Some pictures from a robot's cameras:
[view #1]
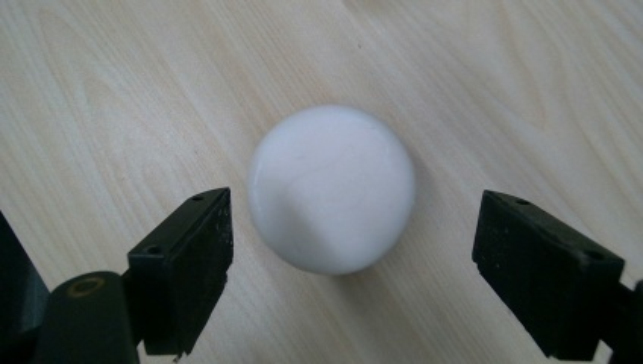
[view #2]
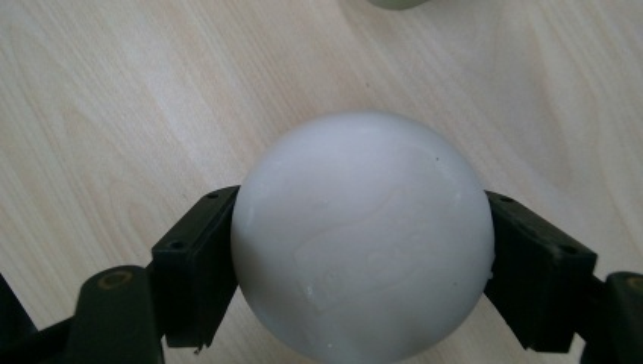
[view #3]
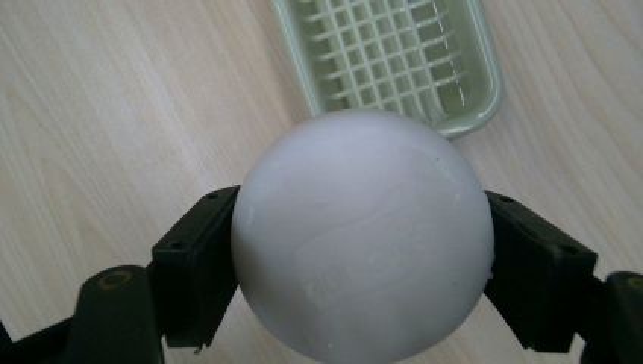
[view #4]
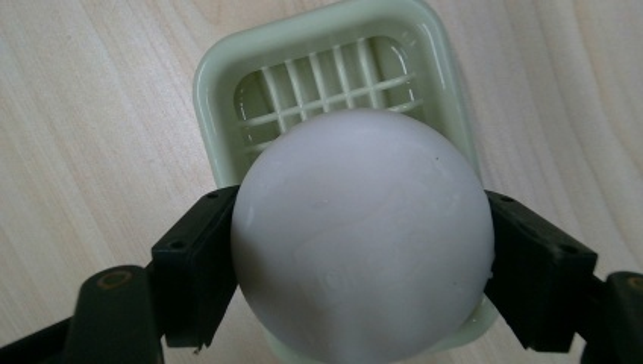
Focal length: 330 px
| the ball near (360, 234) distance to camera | 7.0 centimeters |
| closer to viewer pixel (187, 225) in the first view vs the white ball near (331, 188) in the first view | Pixel (187, 225) in the first view |
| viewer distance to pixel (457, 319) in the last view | 7.4 centimeters |
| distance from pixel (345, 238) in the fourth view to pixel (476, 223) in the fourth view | 3.1 centimeters |
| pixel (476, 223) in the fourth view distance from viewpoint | 7.5 centimeters |
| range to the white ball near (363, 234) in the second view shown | 7.1 centimeters |
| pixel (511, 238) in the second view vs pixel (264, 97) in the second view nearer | Pixel (511, 238) in the second view |
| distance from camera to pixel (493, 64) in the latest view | 13.4 centimeters |
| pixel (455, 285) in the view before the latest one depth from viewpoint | 7.4 centimeters |
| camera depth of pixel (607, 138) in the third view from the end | 13.8 centimeters |
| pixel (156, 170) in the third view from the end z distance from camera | 14.6 centimeters |
